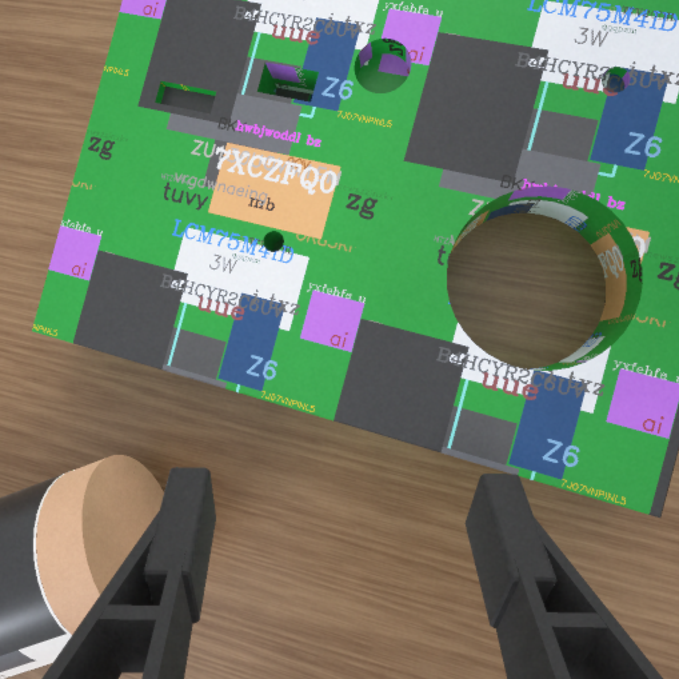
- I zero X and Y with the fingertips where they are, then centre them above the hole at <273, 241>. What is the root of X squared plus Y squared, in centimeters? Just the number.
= 7.5
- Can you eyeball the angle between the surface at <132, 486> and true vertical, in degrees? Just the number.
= 0
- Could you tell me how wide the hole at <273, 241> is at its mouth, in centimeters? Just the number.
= 0.7
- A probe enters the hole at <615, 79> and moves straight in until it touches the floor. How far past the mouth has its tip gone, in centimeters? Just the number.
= 0.4
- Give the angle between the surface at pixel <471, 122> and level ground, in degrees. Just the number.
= 0
